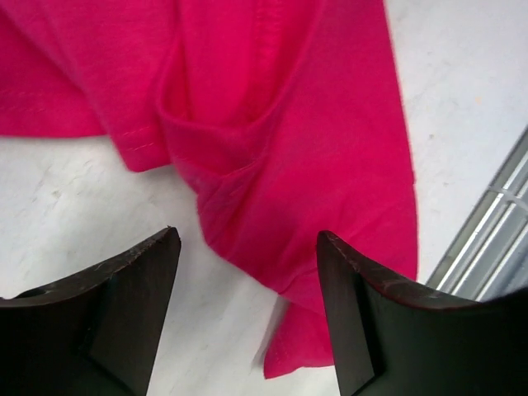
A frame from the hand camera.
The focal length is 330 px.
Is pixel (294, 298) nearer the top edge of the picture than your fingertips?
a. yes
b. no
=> b.
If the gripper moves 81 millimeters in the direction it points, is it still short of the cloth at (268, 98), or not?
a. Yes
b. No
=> b.
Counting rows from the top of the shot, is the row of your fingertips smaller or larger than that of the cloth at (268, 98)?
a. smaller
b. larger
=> b.
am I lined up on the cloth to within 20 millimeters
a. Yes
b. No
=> b.
